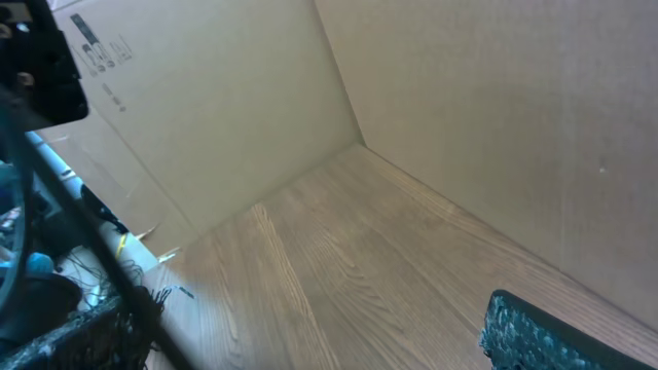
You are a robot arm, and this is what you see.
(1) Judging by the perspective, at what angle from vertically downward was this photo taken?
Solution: 59°
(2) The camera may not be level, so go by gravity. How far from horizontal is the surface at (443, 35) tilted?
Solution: 89°
